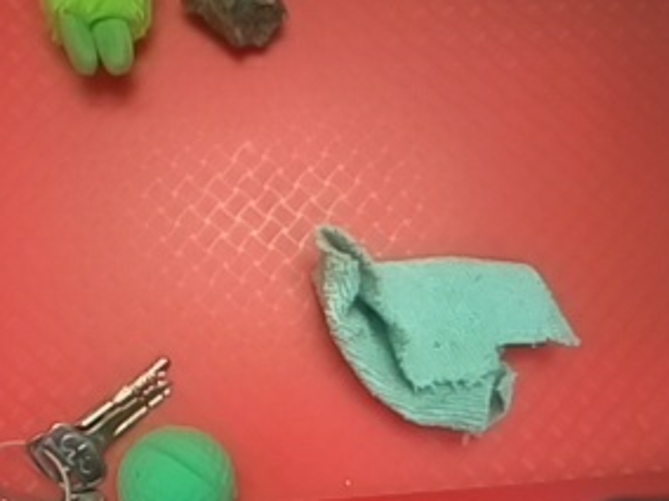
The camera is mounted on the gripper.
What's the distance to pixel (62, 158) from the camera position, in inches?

12.0in

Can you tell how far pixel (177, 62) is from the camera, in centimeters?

31.7cm

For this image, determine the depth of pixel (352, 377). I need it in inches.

11.8in

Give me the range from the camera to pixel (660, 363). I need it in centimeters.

31.4cm

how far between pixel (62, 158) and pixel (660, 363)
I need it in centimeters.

25.2cm

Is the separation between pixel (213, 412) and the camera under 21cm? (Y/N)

N

